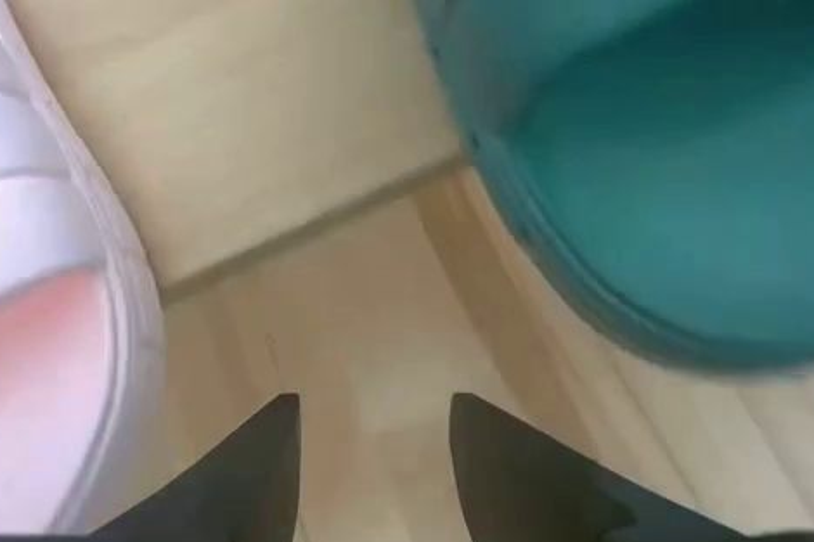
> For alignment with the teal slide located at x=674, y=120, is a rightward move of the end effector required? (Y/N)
Y.
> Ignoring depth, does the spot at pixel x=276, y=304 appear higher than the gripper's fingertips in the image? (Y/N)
Y.
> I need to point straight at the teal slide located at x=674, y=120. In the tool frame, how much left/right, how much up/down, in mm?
Right: 54 mm; up: 54 mm.
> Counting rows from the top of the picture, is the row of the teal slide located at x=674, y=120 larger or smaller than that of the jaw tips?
Smaller.
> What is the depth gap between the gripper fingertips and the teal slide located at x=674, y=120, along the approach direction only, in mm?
~14 mm.
